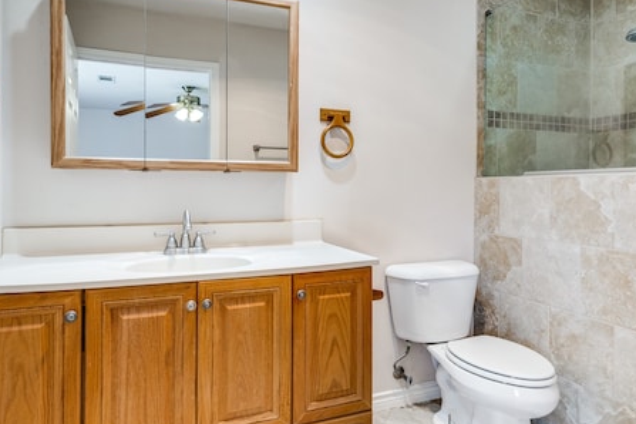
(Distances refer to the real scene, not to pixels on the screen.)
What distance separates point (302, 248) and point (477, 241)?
3.62ft

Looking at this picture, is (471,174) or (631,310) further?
(471,174)

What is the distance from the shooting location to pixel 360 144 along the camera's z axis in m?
2.18

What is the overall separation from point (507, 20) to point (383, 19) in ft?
2.39

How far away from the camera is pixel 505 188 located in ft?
7.49

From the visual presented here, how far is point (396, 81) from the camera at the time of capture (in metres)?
2.24

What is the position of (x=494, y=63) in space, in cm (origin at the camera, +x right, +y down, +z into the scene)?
(99, -83, 244)

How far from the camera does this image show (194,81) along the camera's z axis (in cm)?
182

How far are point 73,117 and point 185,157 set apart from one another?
0.42 meters

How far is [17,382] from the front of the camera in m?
1.21

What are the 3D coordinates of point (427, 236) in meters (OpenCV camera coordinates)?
(0.58, 0.13, 2.35)

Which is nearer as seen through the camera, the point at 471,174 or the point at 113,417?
the point at 113,417

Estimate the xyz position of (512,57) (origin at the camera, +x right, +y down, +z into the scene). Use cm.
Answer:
(106, -84, 238)

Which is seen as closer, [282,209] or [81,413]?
[81,413]

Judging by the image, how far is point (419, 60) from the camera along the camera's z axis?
90.3 inches

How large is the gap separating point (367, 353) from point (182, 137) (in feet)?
3.65

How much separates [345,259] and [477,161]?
1259 millimetres

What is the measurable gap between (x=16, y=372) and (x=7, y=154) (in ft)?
2.78

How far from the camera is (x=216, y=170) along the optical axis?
184 cm

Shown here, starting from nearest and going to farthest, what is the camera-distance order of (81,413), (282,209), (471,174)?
(81,413) < (282,209) < (471,174)

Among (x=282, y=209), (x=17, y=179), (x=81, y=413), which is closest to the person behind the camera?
(x=81, y=413)

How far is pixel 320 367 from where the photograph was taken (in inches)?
61.1

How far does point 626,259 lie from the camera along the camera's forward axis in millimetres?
1722
